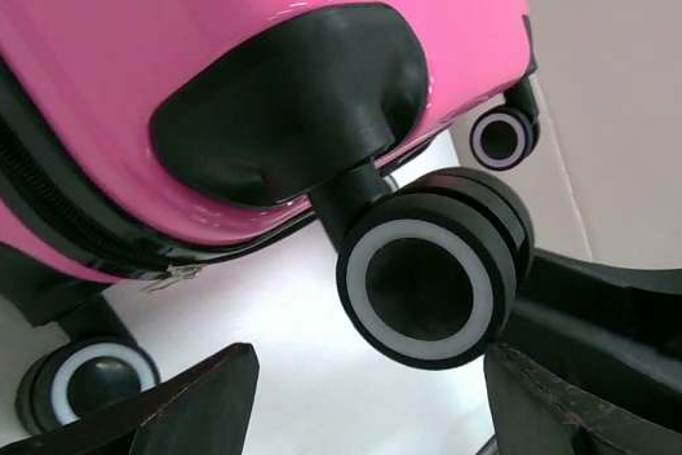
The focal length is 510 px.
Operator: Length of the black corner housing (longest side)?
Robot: 9 centimetres
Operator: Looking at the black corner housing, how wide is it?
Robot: 4 centimetres
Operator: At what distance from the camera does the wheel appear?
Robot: 15 centimetres
